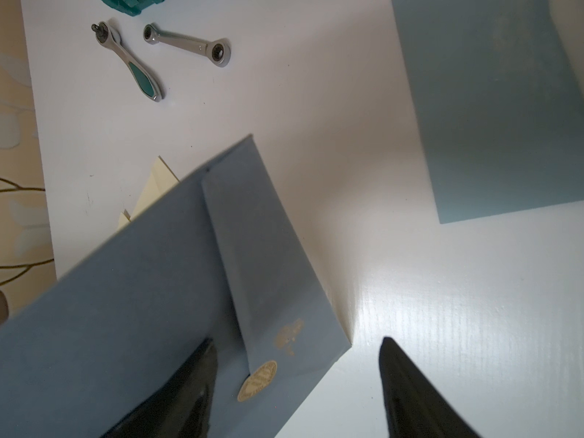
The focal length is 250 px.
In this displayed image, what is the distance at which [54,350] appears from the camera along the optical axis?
63 mm

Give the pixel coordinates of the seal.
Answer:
(257,380)

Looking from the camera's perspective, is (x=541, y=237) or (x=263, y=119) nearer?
(x=541, y=237)

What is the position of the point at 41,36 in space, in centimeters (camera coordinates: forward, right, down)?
(44.4, -45.4, -30.8)

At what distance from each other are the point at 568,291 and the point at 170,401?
0.769ft

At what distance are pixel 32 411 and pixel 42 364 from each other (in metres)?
0.012

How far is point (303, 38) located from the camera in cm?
22.3

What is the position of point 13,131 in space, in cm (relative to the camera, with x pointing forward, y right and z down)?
(48.4, -54.6, -16.1)

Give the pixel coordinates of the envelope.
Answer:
(128, 303)

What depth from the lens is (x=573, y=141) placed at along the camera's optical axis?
15.3 centimetres

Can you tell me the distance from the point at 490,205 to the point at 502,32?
110 mm

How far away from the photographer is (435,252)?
0.192 m

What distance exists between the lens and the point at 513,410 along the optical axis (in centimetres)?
18.0

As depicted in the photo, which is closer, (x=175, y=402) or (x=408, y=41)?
(x=175, y=402)

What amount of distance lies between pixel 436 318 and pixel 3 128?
76.2 centimetres

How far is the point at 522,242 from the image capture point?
0.169m

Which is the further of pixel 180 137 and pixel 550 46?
pixel 180 137

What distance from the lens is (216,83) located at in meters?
0.270

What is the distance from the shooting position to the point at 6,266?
478 millimetres
